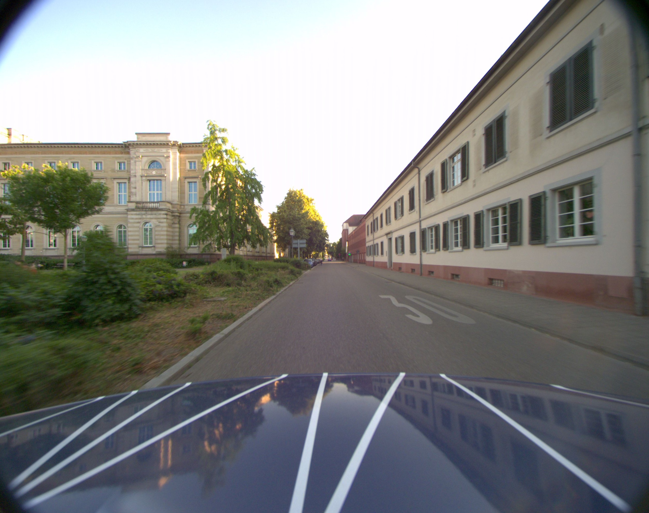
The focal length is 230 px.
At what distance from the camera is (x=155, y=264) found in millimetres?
9478

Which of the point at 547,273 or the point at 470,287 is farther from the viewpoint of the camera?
the point at 470,287

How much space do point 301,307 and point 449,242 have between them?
30.9ft

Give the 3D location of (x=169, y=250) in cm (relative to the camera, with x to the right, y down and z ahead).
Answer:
(-2070, -115, 3020)

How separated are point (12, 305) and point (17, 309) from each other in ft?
0.28

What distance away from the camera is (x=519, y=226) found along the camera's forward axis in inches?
309

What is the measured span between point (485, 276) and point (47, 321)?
12810mm

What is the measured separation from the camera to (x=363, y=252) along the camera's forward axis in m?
51.5

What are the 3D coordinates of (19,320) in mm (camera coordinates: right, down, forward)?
(-5080, 1015, 3780)

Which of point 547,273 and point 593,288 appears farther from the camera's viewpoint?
point 547,273

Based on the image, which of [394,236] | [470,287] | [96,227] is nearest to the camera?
[470,287]

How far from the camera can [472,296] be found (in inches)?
336

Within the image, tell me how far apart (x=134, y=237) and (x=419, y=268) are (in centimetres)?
3655

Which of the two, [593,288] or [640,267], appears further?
[593,288]

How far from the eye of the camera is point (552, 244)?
22.5 ft

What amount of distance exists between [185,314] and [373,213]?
29.7 metres

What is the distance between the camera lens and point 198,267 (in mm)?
28339

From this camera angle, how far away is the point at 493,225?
9595 millimetres

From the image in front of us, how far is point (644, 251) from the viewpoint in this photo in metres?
4.82

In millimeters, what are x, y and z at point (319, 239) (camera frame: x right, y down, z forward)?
(-1579, -4608, 53033)

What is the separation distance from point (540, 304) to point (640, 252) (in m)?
2.54

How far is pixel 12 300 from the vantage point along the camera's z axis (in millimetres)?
3834

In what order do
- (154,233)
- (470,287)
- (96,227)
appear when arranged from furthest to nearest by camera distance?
(96,227) → (154,233) → (470,287)
